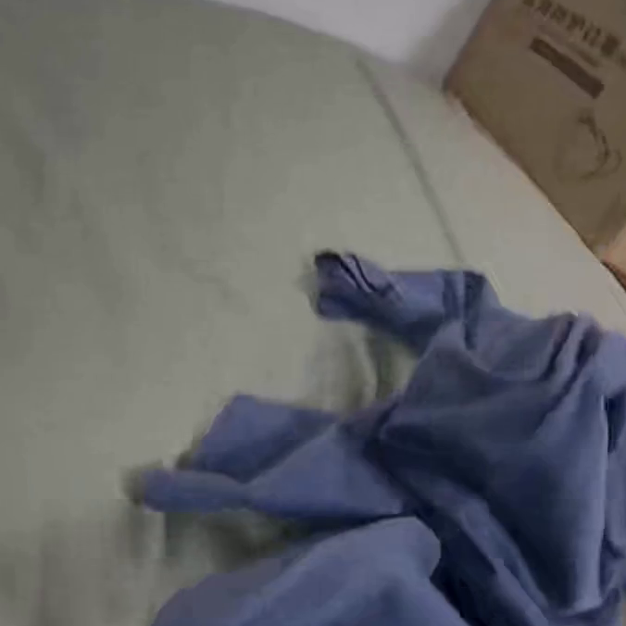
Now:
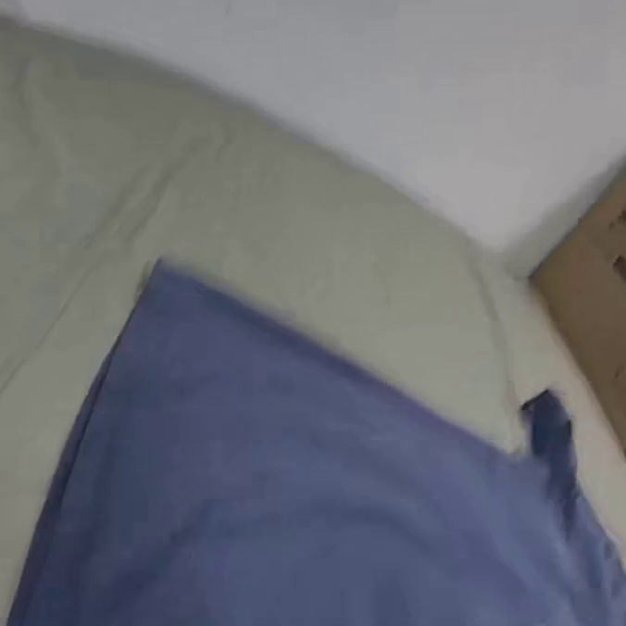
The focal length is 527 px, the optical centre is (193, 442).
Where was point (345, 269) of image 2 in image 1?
[184, 88]
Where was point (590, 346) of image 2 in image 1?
[523, 138]
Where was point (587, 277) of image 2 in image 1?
[504, 67]
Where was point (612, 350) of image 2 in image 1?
[548, 136]
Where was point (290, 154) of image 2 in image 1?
[125, 5]
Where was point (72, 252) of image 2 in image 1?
out of view
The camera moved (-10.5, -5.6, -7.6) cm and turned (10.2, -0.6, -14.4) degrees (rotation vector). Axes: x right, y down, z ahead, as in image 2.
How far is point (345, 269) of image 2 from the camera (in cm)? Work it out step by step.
Same point in image 1: (184, 88)
Lens distortion: too large to triangulate
Depth by eye ≈ 58.0 cm
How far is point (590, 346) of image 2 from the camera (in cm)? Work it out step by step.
Same point in image 1: (523, 138)
Lens distortion: too large to triangulate
Depth by eye ≈ 89.2 cm
